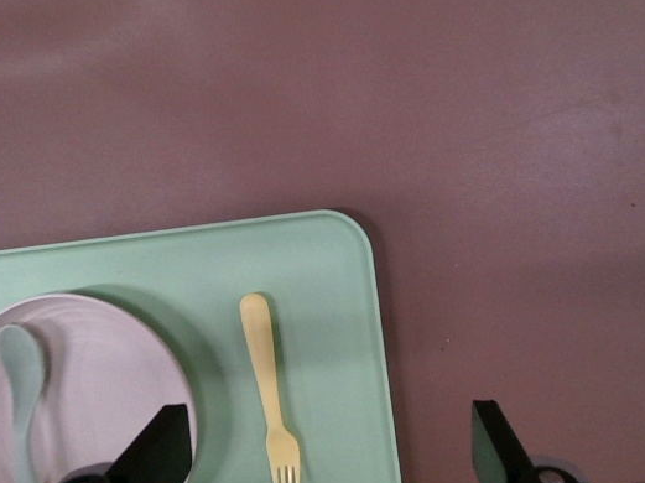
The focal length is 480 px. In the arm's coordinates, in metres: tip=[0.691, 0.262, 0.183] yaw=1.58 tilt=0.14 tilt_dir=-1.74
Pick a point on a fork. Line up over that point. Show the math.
Fork: pixel (254, 310)
Where the gripper would land: (381, 295)
Offset right in the image ≈ -0.094 m
Offset up in the image ≈ -0.012 m
Image right, in the arm's axes = (cos(yaw), sin(yaw)) = (cos(1.58), sin(1.58)) = (-0.009, 1.000)
Image up, in the arm's axes = (-sin(yaw), cos(yaw)) = (-1.000, -0.009)
Move = offset right · image right + offset up · image up = -0.094 · (-0.009, 1.000) + (-0.012) · (-1.000, -0.009) = (0.013, -0.094) m
Target = tip + move = (0.691, 0.262) + (0.013, -0.094) = (0.704, 0.168) m
Length of the move = √(0.013² + (-0.094)²) = 0.095 m
Lined up before moving (within 0.02 m)? 0.095 ≥ 0.02, so no
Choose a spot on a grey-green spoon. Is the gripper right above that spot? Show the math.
Grey-green spoon: pixel (20, 353)
Where the gripper would land: (381, 295)
Offset right in the image ≈ -0.277 m
Offset up in the image ≈ -0.047 m
Image right, in the arm's axes = (cos(yaw), sin(yaw)) = (cos(1.58), sin(1.58)) = (-0.009, 1.000)
Image up, in the arm's axes = (-sin(yaw), cos(yaw)) = (-1.000, -0.009)
Move = offset right · image right + offset up · image up = -0.277 · (-0.009, 1.000) + (-0.047) · (-1.000, -0.009) = (0.049, -0.277) m
Target = tip + move = (0.691, 0.262) + (0.049, -0.277) = (0.740, -0.015) m
Length of the move = √(0.049² + (-0.277)²) = 0.281 m
Lined up (within 0.02 m)? 0.281 ≥ 0.02, so no
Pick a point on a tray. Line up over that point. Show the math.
Tray: pixel (180, 279)
Where the gripper would land: (381, 295)
Offset right in the image ≈ -0.152 m
Offset up in the image ≈ 0.009 m
Image right, in the arm's axes = (cos(yaw), sin(yaw)) = (cos(1.58), sin(1.58)) = (-0.009, 1.000)
Image up, in the arm's axes = (-sin(yaw), cos(yaw)) = (-1.000, -0.009)
Move = offset right · image right + offset up · image up = -0.152 · (-0.009, 1.000) + 0.009 · (-1.000, -0.009) = (-0.008, -0.152) m
Target = tip + move = (0.691, 0.262) + (-0.008, -0.152) = (0.683, 0.110) m
Length of the move = √((-0.008)² + (-0.152)²) = 0.152 m
Lined up before moving (within 0.02 m)? 0.152 ≥ 0.02, so no
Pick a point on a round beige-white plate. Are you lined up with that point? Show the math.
Round beige-white plate: pixel (114, 374)
Where the gripper would land: (381, 295)
Offset right in the image ≈ -0.210 m
Offset up in the image ≈ -0.066 m
Image right, in the arm's axes = (cos(yaw), sin(yaw)) = (cos(1.58), sin(1.58)) = (-0.009, 1.000)
Image up, in the arm's axes = (-sin(yaw), cos(yaw)) = (-1.000, -0.009)
Move = offset right · image right + offset up · image up = -0.210 · (-0.009, 1.000) + (-0.066) · (-1.000, -0.009) = (0.068, -0.209) m
Target = tip + move = (0.691, 0.262) + (0.068, -0.209) = (0.759, 0.053) m
Length of the move = √(0.068² + (-0.209)²) = 0.220 m
Lined up (within 0.02 m)? 0.220 ≥ 0.02, so no
